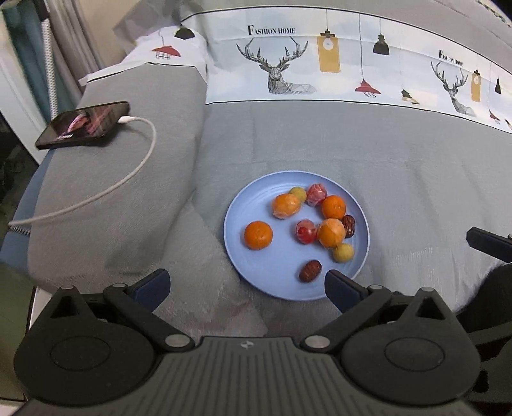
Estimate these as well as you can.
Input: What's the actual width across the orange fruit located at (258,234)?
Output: Best guess: 3.7 cm.
